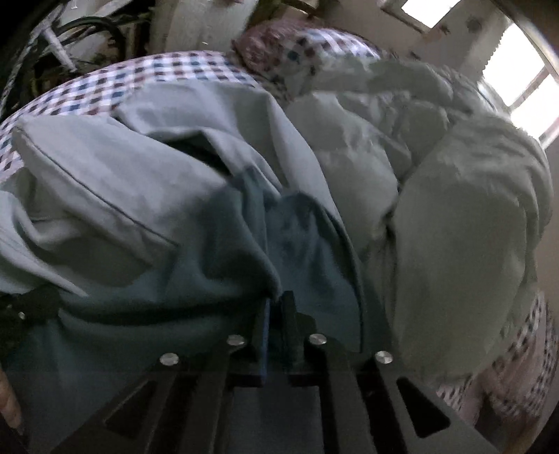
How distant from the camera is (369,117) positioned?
256 millimetres

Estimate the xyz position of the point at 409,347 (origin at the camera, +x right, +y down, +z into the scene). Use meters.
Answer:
(0.134, 0.106, 0.165)

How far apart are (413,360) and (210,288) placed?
0.212m

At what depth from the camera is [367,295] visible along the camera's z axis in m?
0.159

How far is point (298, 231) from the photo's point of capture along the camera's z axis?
0.537 feet

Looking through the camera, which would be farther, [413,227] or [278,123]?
[278,123]

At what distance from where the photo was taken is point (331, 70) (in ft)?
1.050

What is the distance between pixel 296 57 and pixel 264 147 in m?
0.389

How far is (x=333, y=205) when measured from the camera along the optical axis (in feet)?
0.649

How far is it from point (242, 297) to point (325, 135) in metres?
0.223

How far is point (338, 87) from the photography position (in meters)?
0.302

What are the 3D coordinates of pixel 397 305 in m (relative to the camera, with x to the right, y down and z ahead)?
(0.112, 0.058, 0.169)

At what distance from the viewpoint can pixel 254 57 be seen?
1.348 feet

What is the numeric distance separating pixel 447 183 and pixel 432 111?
17.3 cm

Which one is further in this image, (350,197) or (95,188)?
(350,197)

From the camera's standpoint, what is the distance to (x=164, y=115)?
215 mm

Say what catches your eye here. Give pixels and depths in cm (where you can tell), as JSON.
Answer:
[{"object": "bicycle", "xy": [70, 42]}, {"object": "checked bedsheet", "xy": [139, 77]}, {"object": "white quilted duvet", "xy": [454, 209], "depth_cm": 14.4}]

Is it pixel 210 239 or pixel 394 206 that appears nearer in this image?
pixel 210 239
